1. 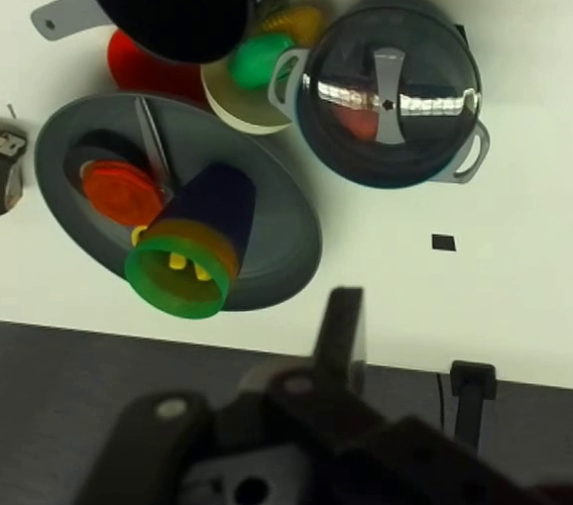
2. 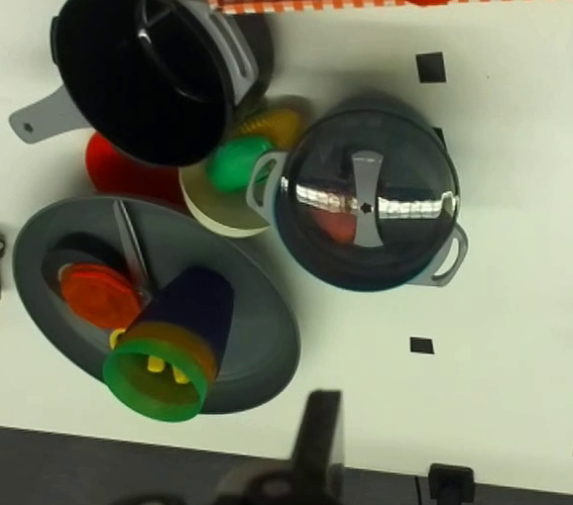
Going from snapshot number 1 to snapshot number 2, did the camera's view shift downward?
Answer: no
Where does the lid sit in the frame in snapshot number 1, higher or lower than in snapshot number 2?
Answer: higher
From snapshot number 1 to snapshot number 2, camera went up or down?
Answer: up
